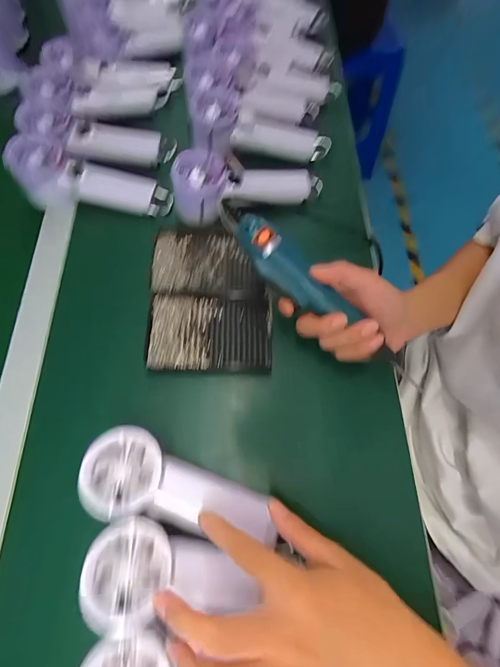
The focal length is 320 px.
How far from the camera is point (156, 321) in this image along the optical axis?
36.0 cm

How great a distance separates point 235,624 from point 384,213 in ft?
4.468

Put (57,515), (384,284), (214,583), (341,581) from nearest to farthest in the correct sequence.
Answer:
(341,581)
(214,583)
(384,284)
(57,515)

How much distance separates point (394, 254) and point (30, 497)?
4.753 ft

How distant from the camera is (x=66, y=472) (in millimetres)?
471

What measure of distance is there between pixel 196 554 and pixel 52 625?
256 mm

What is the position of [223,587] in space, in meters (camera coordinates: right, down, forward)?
(-0.021, 0.207, 0.260)

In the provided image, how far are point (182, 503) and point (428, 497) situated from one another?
32.3 centimetres

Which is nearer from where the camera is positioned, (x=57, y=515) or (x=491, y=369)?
(x=491, y=369)

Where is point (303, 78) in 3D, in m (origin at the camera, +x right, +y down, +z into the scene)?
(0.086, -0.407, 0.508)

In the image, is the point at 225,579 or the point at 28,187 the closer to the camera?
the point at 225,579

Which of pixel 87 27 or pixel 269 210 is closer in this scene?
pixel 269 210

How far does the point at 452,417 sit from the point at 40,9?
1034 millimetres

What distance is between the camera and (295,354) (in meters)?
0.388

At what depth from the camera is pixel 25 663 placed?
1.102 feet

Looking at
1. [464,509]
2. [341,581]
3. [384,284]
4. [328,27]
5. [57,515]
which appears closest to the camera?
[341,581]

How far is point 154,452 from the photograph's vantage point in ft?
0.917

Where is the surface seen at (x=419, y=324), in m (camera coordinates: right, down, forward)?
(0.181, -0.009, 0.340)

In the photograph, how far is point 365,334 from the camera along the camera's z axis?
12.05 inches

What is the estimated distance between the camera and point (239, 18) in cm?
50.9

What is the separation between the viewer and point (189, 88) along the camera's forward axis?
1.508 feet

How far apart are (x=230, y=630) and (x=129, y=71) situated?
2.203 ft

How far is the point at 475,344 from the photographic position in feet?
1.146
